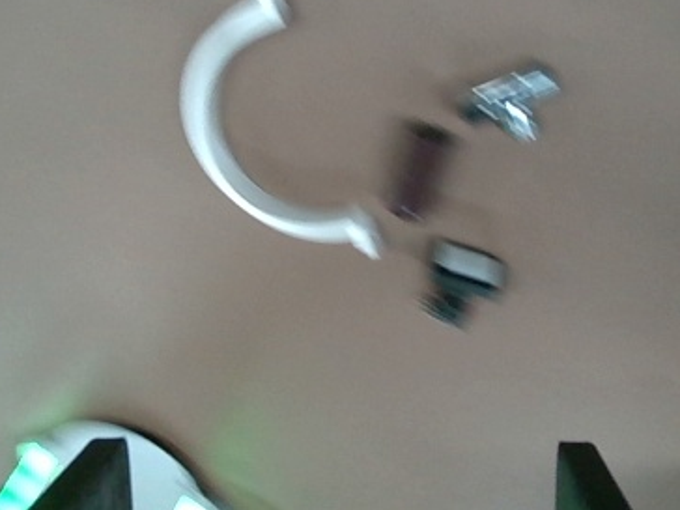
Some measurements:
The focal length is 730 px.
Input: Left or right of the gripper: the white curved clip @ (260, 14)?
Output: left
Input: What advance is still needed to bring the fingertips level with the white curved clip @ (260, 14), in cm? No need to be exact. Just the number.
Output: 30
